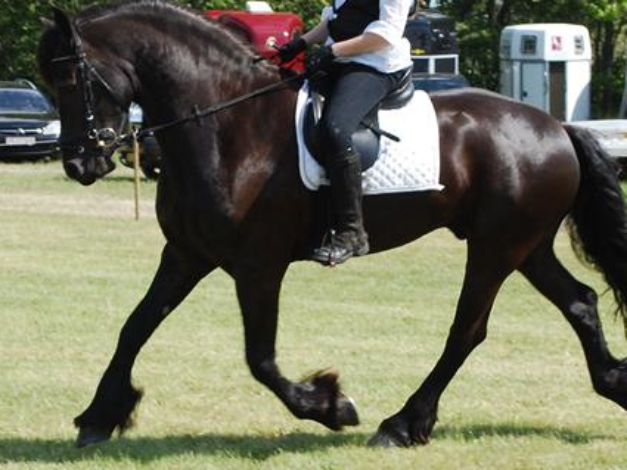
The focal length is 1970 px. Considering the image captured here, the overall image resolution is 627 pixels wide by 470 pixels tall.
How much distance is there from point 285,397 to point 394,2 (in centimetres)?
186

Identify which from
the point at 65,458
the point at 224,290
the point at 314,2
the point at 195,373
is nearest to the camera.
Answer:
the point at 65,458

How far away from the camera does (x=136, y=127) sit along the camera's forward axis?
29.4ft

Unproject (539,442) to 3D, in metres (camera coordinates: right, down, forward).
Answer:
(1.04, 0.95, 9.11)

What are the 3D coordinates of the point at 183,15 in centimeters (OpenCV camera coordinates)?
(-60, -102, 908)

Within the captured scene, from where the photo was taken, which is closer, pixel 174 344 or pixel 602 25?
pixel 174 344

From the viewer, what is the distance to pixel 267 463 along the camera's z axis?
857 centimetres

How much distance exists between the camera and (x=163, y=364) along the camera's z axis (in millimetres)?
11612

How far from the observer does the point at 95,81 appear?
8.61 meters

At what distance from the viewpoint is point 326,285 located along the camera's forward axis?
16861 millimetres

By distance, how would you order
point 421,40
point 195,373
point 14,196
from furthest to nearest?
point 421,40 > point 14,196 > point 195,373

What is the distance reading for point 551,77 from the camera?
3896 centimetres

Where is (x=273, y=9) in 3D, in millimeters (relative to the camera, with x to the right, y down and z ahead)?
(-974, -5515, 47925)

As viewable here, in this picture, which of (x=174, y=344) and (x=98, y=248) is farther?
(x=98, y=248)

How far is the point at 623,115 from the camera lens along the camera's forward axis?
38129 millimetres

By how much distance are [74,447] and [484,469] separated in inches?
74.9

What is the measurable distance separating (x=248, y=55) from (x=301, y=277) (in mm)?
8287

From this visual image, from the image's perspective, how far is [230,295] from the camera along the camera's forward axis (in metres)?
15.9

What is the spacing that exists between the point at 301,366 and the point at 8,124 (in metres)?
28.1

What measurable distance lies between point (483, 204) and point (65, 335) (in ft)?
15.1

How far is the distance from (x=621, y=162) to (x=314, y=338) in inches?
795

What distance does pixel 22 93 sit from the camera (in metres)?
40.4
